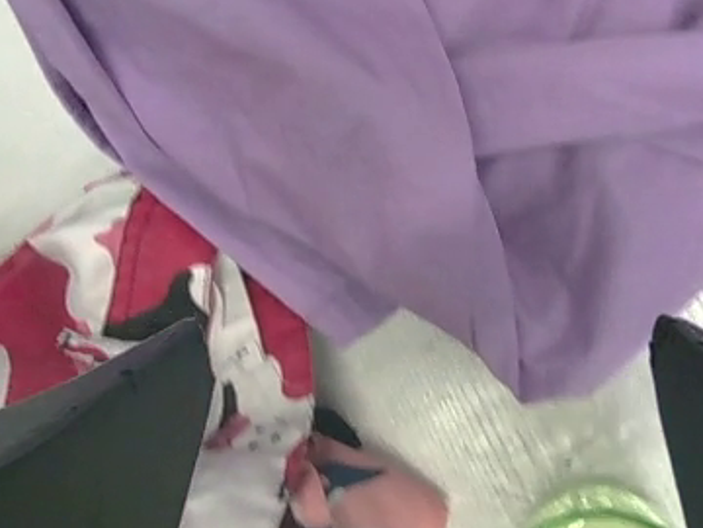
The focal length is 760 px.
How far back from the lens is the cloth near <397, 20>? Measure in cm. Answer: 29.4 centimeters
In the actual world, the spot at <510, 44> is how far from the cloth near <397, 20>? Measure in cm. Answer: 4.8 centimeters
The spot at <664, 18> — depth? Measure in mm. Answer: 283 millimeters
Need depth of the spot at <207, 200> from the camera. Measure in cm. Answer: 34.4 centimeters
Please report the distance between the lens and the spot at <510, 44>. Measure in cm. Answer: 30.3 centimeters
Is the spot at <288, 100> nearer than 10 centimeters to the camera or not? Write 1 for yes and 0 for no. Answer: 0
